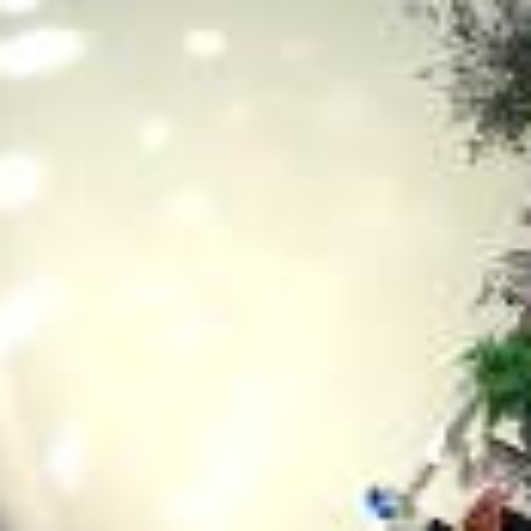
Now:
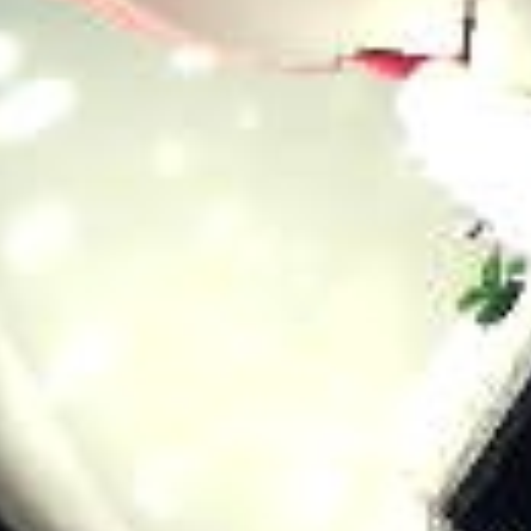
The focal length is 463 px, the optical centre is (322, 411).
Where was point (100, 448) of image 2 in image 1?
[46, 410]
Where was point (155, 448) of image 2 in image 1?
[108, 420]
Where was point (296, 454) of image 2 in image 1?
[251, 450]
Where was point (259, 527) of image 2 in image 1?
[191, 513]
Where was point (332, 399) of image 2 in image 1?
[301, 408]
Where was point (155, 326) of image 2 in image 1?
[149, 307]
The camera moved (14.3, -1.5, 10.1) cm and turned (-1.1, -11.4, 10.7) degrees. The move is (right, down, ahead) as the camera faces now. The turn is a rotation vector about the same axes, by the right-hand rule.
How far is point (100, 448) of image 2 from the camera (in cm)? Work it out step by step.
Same point in image 1: (46, 410)
Lens distortion: too large to triangulate
Depth ~ 155.9 cm
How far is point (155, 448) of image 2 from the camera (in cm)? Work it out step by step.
Same point in image 1: (108, 420)
Lens distortion: too large to triangulate
Depth ~ 139.8 cm
